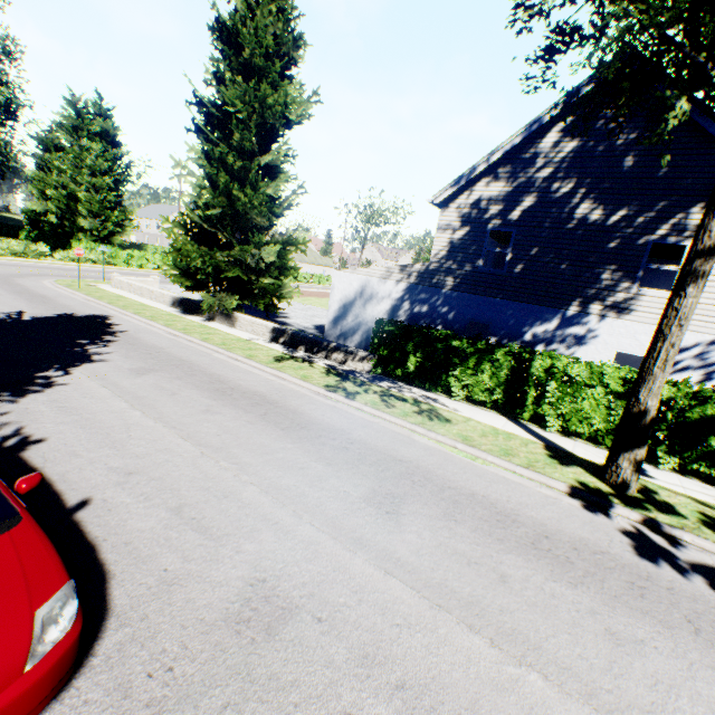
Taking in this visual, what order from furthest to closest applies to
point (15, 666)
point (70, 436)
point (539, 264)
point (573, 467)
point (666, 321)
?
1. point (539, 264)
2. point (573, 467)
3. point (666, 321)
4. point (70, 436)
5. point (15, 666)

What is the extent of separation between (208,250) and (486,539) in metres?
16.3

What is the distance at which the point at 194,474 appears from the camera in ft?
19.7

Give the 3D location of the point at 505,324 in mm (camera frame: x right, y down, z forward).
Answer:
(5690, -1267, 13742)

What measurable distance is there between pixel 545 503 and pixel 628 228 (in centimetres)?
967

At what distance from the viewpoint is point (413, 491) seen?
6535mm

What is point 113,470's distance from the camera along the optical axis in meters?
5.74

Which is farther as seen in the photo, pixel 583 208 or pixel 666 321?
pixel 583 208

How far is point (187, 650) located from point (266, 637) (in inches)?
28.8

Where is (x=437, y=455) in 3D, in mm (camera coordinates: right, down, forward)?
(1801, 2205, 8062)

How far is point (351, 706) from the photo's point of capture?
316 cm

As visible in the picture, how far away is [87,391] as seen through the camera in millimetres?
8344

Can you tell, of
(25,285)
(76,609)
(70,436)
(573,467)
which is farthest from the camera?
(25,285)

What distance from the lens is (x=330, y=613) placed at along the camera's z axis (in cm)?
397

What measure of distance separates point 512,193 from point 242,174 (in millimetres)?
11440

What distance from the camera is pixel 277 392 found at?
1022 cm

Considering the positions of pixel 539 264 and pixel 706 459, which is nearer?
pixel 706 459

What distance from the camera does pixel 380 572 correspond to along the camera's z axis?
463 cm

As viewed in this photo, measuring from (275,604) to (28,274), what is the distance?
29867mm

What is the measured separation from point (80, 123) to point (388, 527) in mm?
77672

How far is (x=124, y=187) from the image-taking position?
2566 inches

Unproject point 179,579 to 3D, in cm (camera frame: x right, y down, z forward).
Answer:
(-204, 254, 409)

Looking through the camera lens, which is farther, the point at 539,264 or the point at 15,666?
the point at 539,264
